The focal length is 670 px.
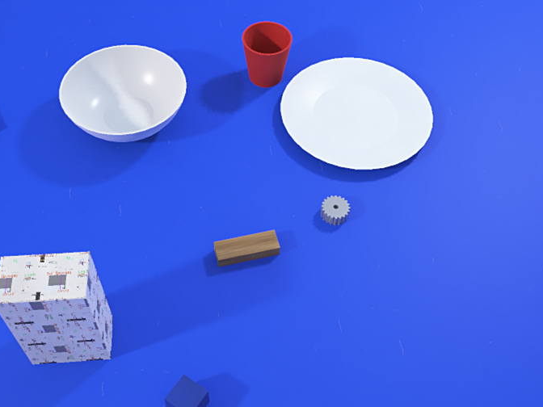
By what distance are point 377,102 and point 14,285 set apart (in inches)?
24.61

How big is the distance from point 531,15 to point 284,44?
18.72 inches

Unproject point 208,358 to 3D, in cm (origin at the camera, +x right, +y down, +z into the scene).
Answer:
(-7.7, 18.7, 81.4)

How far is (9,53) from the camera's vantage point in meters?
1.108

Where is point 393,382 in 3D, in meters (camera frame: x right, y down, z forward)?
(0.145, 0.213, 0.805)

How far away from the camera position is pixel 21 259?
27.64 inches

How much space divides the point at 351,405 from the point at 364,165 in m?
0.349

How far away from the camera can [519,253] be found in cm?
91.7

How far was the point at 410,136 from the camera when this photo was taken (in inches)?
40.03

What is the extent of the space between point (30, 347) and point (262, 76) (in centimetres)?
53.6

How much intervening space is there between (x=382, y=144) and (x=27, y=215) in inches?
20.55

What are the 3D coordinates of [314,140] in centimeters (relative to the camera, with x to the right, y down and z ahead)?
(6.5, -9.3, 100.6)

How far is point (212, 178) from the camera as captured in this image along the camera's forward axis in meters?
0.972

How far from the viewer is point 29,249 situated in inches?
35.16

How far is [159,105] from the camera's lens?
1.043 meters

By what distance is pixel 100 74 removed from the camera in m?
1.044

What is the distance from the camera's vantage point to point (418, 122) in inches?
40.69
